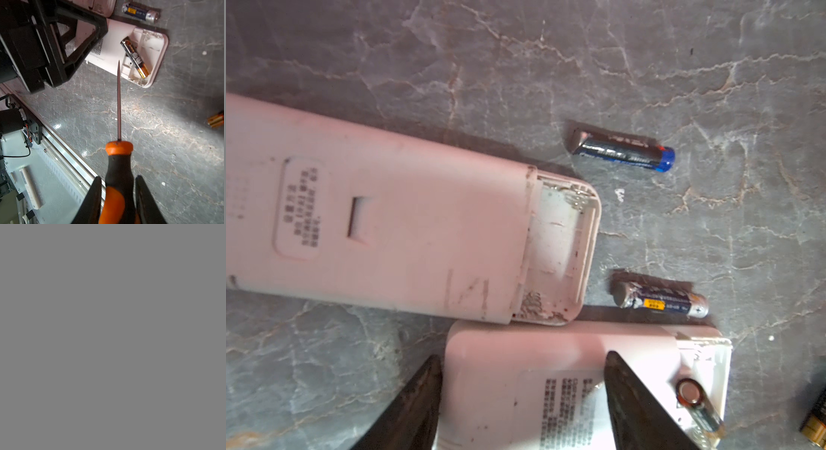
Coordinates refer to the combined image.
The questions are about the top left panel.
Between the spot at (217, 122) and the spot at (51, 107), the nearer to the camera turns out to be the spot at (217, 122).
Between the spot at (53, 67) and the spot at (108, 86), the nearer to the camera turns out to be the spot at (53, 67).
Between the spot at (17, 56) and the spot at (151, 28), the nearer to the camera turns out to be the spot at (17, 56).
